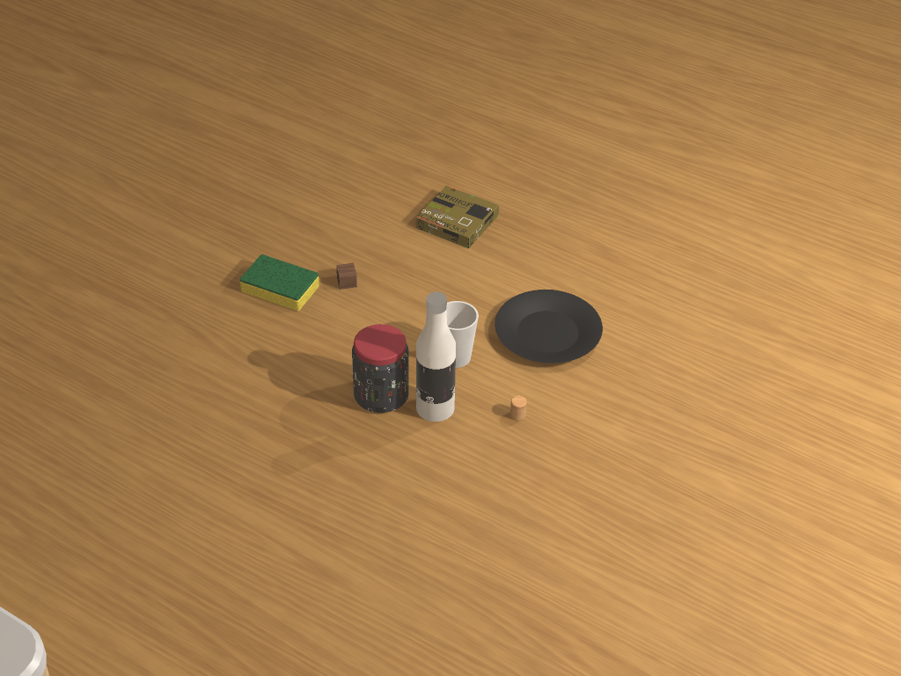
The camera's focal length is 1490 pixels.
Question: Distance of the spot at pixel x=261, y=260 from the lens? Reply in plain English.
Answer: The image puts the spot at pixel x=261, y=260 at a depth of 255 centimetres.

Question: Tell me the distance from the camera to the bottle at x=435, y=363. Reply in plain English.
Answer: Seen from the camera, the bottle at x=435, y=363 lies at a depth of 223 centimetres.

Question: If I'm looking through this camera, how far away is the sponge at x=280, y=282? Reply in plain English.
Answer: The camera is separated from the sponge at x=280, y=282 by 251 centimetres.

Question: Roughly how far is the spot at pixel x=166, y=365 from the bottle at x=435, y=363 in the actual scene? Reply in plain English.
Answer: The vector from the spot at pixel x=166, y=365 to the bottle at x=435, y=363 has a length of 47 centimetres.

